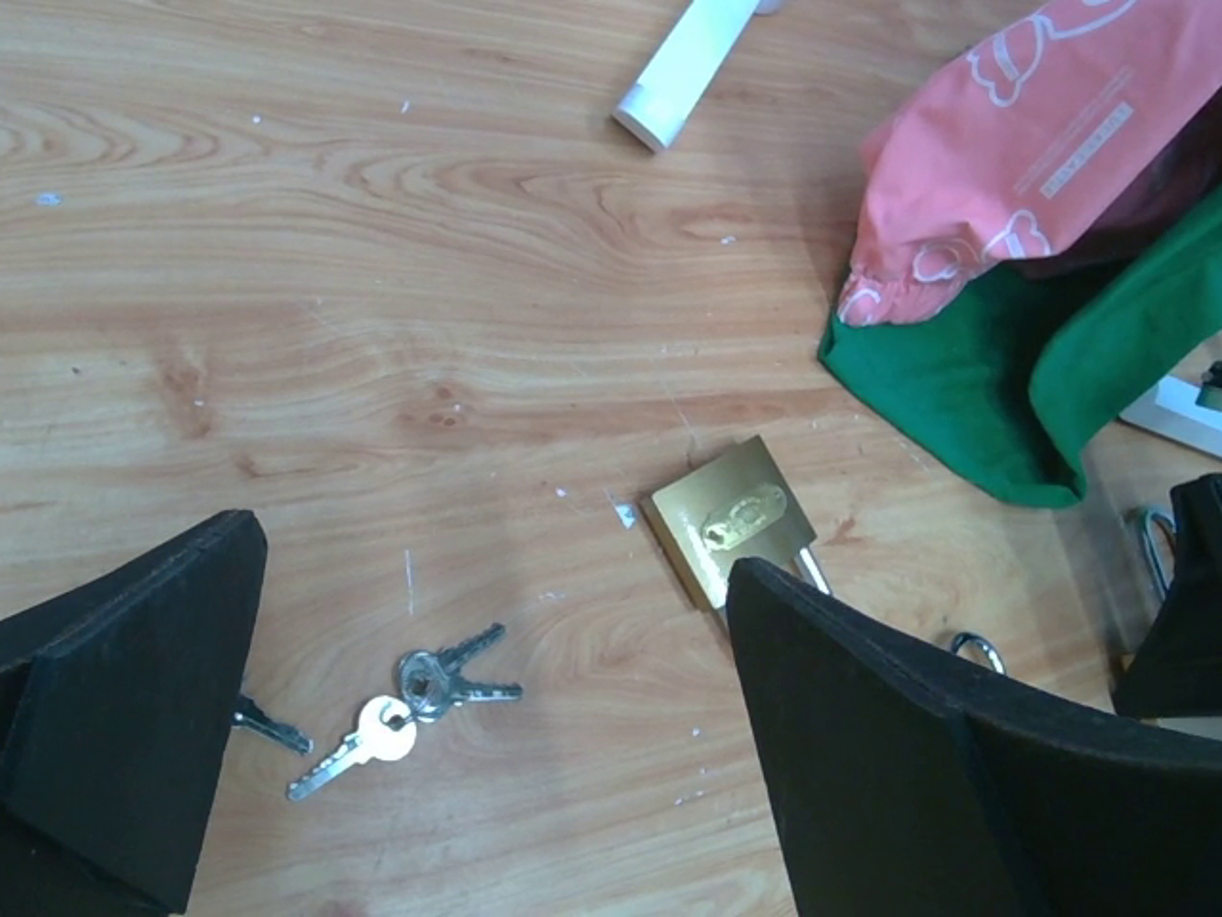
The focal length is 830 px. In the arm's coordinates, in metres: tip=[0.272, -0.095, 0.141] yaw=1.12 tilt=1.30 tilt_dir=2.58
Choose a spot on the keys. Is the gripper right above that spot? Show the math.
Keys: at (401, 711)
Going straight down, the gripper lands at: (333, 671)
Offset right in the picture ≈ 0.023 m
Offset up in the picture ≈ -0.011 m
Picture right, in the arm's axes = (cos(yaw), sin(yaw)) = (cos(1.12), sin(1.12)) = (0.436, 0.900)
Picture up, in the arm's axes = (-sin(yaw), cos(yaw)) = (-0.900, 0.436)
Move = offset right * picture right + offset up * picture up = 0.023 * (0.436, 0.900) + (-0.011) * (-0.900, 0.436) = (0.020, 0.016) m
Target = tip + move = (0.272, -0.095) + (0.020, 0.016) = (0.292, -0.079) m
Distance to move = sqrt(0.020^2 + 0.016^2) = 0.026 m
Lined up (within 0.02 m)? 0.026 >= 0.02, so no
